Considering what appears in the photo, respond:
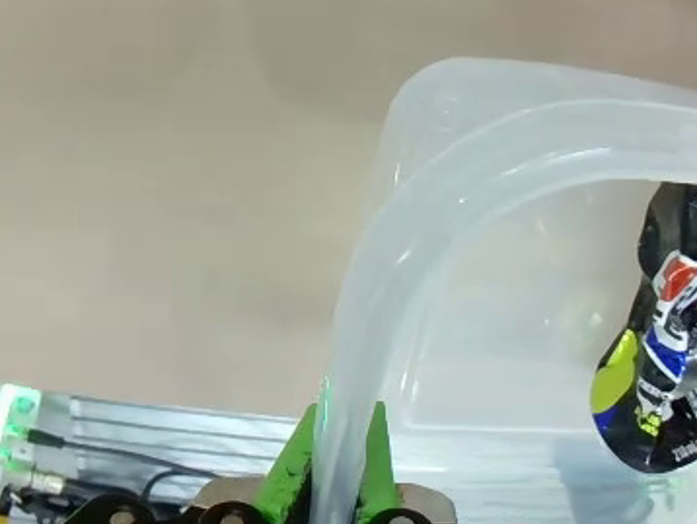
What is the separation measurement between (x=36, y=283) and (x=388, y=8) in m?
0.231

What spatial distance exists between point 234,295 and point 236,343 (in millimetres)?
36

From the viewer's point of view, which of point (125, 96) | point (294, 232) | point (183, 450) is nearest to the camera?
point (125, 96)

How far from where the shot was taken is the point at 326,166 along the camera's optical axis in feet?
1.071

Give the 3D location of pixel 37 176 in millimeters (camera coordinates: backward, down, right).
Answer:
(-316, -42, -149)

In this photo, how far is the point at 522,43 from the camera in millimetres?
296

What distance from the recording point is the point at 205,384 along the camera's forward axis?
409 millimetres

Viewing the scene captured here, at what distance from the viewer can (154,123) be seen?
30.6 centimetres

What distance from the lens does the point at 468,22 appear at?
28.8cm

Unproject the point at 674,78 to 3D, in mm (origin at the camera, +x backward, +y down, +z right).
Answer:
(-308, -88, 158)

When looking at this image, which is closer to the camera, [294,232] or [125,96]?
[125,96]

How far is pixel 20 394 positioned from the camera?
57.5cm

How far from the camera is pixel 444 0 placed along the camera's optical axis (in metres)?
0.282

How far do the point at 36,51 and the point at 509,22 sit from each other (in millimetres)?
206

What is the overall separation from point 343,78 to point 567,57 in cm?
10.2

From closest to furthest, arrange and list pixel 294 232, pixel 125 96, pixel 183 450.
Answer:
pixel 125 96 → pixel 294 232 → pixel 183 450

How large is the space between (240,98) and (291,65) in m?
0.027

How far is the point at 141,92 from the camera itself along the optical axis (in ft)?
0.970

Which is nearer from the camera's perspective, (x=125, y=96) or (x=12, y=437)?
(x=125, y=96)

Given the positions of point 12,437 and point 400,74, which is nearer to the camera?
point 400,74

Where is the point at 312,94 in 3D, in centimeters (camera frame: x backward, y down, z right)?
(-30.4, -7.3, -1.5)

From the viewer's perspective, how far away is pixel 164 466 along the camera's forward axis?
67.3 centimetres

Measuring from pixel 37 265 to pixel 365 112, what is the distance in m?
0.188
